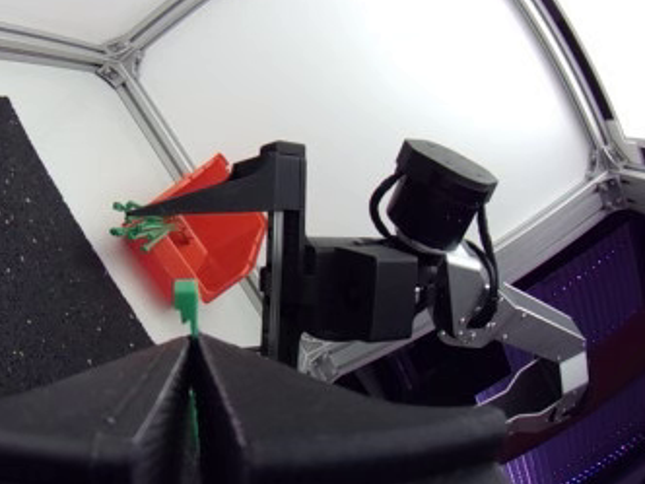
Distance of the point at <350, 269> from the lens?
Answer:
It's roughly 0.229 metres from the lens.
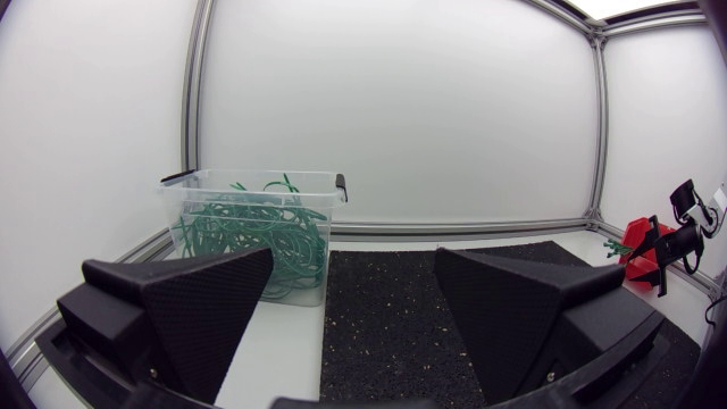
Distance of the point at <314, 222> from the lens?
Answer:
It's roughly 0.309 metres from the lens.
